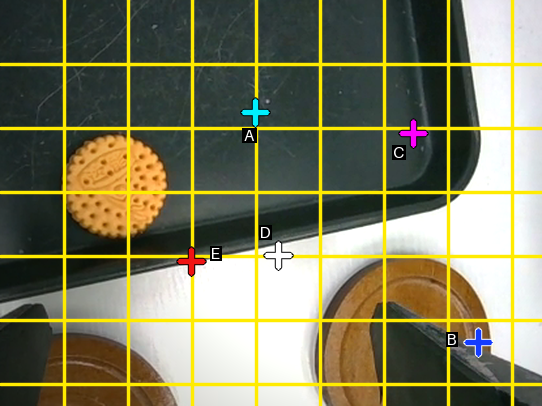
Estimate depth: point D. Roughly 302 millimetres.
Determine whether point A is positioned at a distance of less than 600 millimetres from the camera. Yes.
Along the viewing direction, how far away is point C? Maybe 336 millimetres.
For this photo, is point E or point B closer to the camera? It looks like point E is nearer.
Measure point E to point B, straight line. roughly 185 millimetres
